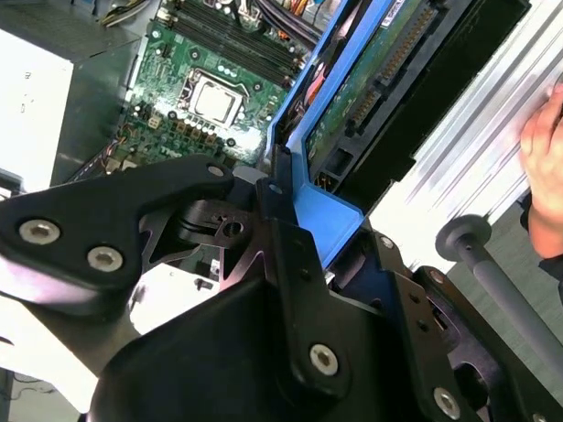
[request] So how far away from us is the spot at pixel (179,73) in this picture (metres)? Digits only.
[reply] 0.40
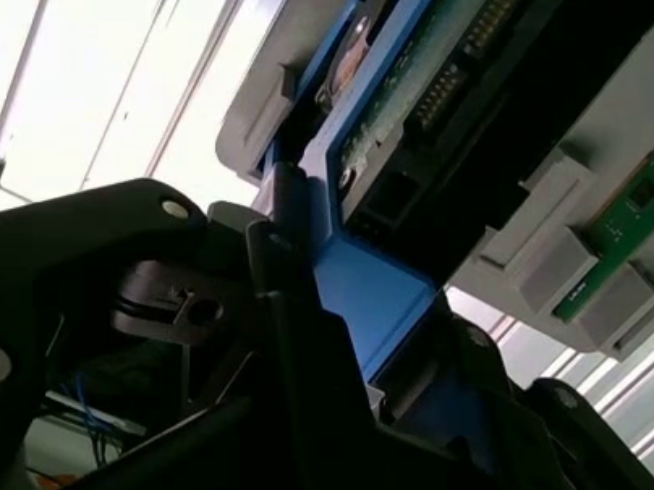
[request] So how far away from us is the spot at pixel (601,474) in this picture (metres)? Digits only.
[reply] 0.11
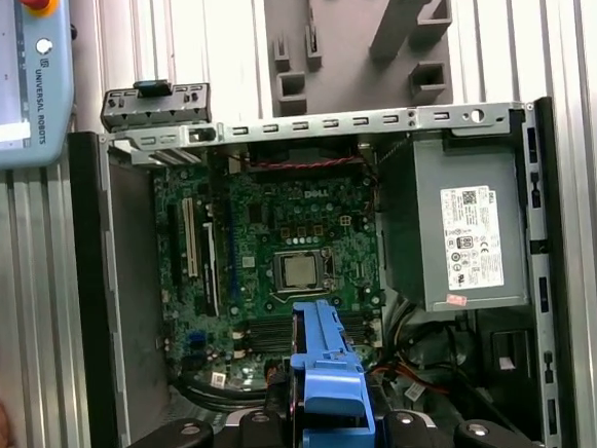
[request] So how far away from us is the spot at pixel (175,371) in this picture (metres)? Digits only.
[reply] 0.44
